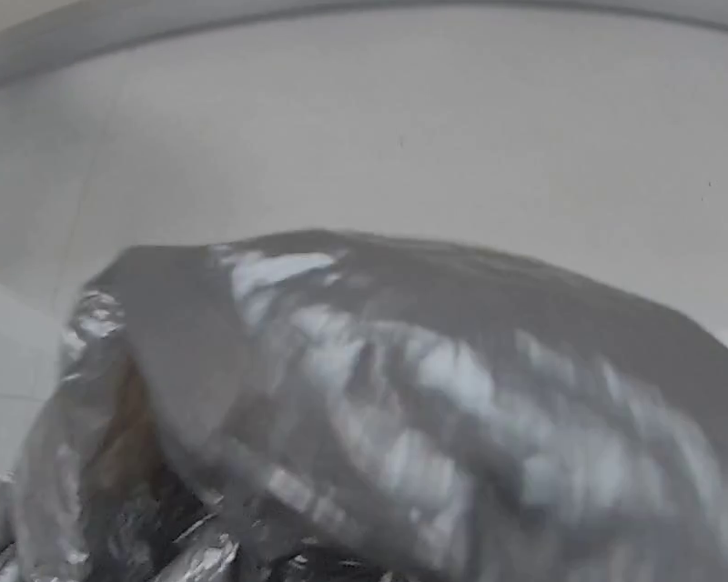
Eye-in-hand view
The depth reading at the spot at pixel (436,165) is 41 centimeters.
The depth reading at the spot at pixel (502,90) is 44 centimeters.
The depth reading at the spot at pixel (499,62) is 46 centimeters.
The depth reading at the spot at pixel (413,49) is 48 centimeters.
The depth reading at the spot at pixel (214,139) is 45 centimeters.
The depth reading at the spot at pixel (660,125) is 42 centimeters.
